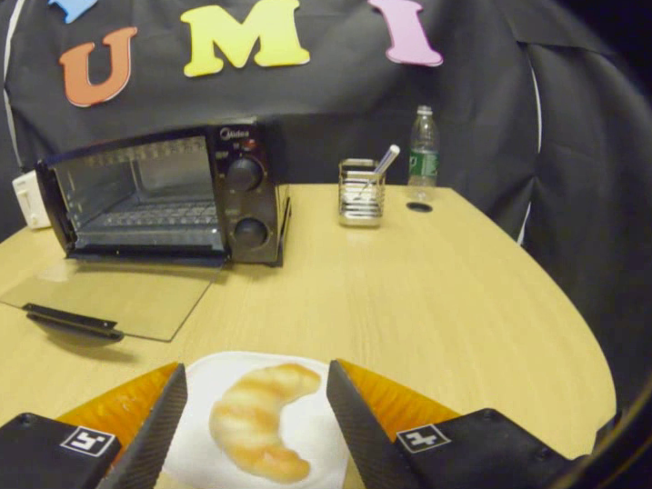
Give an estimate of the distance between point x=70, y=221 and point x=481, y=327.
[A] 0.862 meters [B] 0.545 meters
[B] 0.545 meters
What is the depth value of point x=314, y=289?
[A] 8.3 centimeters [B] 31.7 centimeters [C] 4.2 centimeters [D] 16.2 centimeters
[B] 31.7 centimeters
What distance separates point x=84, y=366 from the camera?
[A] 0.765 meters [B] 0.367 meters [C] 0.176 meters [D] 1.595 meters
[C] 0.176 meters
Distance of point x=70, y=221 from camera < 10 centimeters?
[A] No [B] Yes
[A] No
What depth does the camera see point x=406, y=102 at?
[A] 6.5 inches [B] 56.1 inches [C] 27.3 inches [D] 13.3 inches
[C] 27.3 inches
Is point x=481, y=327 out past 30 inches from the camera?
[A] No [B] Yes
[A] No
